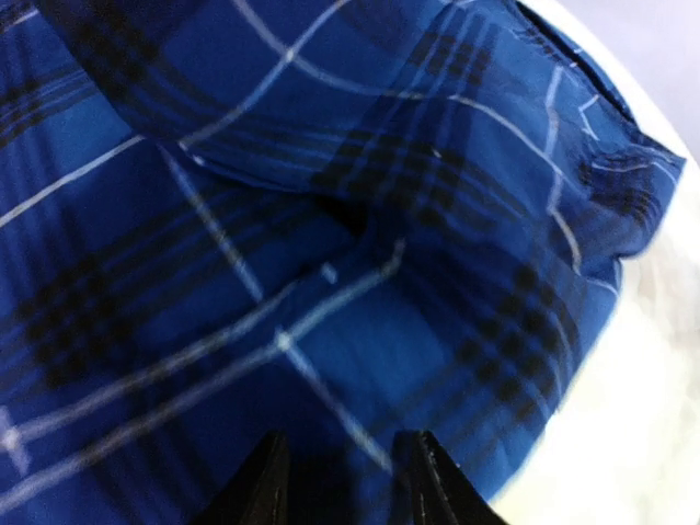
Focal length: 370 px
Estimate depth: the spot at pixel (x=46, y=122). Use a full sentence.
The spot at pixel (x=46, y=122) lies at roughly 118 mm from the camera.
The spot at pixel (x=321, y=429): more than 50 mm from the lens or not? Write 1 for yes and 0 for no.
1
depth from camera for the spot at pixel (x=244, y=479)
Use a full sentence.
The spot at pixel (x=244, y=479) lies at roughly 67 mm from the camera.
